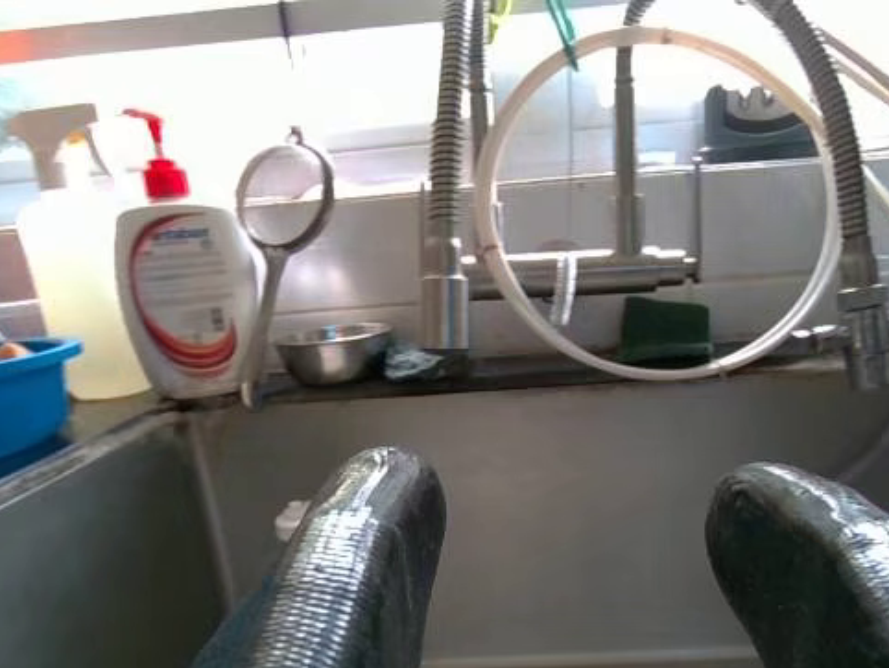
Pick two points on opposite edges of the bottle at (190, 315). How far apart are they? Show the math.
Actual span ≈ 16.0 cm
Endpoints: (175, 164), (199, 397)
Span in the image = sqrt((199 - 175)^2 + (397 - 164)^2) = 234 px
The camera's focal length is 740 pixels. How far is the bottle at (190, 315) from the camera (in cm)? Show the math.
Distance from the camera = focal length * actual span / span in the image = 740 * 16.0 / 234 = 50.6 cm
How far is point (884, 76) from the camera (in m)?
0.378
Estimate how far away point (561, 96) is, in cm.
50.3
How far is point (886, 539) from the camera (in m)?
0.070
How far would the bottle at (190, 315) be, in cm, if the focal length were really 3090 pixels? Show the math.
Distance from the camera = focal length * actual span / span in the image = 3090 * 16.0 / 234 = 211.3 cm
